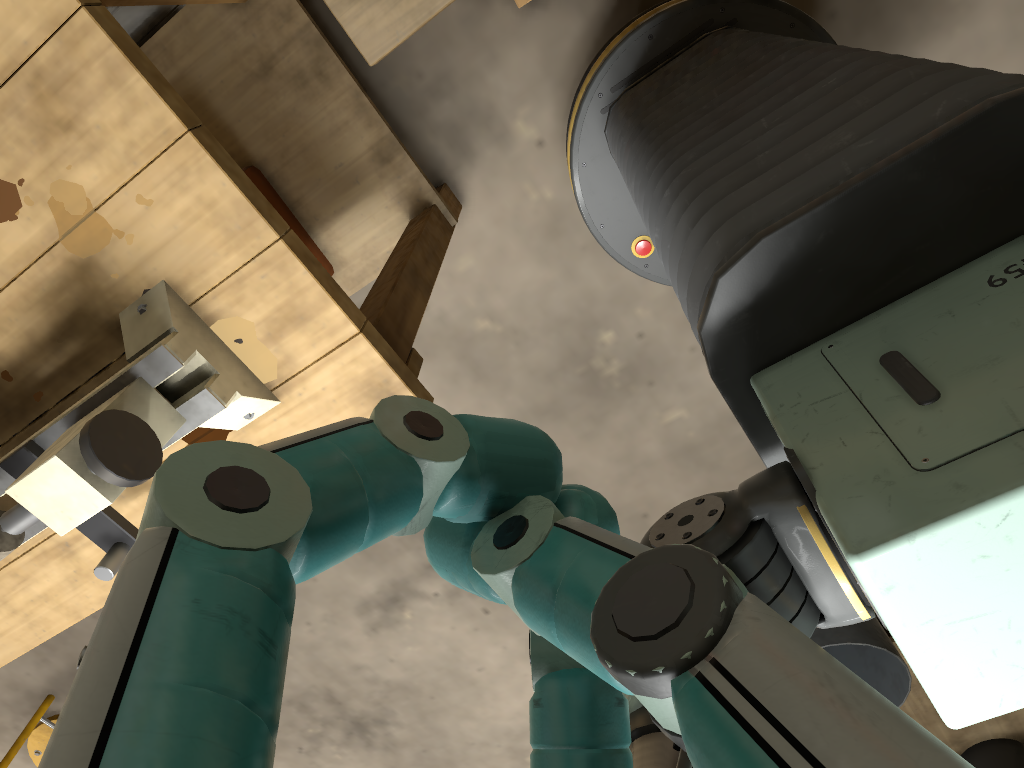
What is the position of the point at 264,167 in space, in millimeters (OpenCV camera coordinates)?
(-508, -444, 1433)

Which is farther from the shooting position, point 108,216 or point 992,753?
point 992,753

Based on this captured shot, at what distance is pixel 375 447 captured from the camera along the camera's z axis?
0.320ft

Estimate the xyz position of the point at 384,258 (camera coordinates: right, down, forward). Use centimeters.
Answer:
(-27.7, -27.3, 151.9)

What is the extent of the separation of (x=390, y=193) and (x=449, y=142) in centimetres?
22.7

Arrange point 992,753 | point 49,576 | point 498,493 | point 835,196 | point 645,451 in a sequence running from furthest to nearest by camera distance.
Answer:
1. point 992,753
2. point 645,451
3. point 49,576
4. point 835,196
5. point 498,493

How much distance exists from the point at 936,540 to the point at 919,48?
4.878 ft

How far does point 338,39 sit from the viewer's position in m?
1.48

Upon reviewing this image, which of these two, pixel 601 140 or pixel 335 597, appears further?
pixel 335 597

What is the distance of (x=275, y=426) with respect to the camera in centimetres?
91.3

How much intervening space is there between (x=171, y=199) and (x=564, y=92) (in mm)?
993

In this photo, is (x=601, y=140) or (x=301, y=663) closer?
(x=601, y=140)

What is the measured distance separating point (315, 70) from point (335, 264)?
0.39 metres

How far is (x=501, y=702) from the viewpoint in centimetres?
252.2

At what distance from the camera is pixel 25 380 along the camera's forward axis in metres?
0.89

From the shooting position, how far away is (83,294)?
2.725 ft

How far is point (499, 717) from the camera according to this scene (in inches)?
100.93

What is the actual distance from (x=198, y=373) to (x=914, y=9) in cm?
152.8

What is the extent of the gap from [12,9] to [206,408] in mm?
435

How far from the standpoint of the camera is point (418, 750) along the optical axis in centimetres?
267.6

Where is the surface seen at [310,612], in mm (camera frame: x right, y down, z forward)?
(-673, 763, 2330)

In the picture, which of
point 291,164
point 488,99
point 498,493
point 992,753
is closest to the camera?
point 498,493

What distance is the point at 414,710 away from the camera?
2.56m
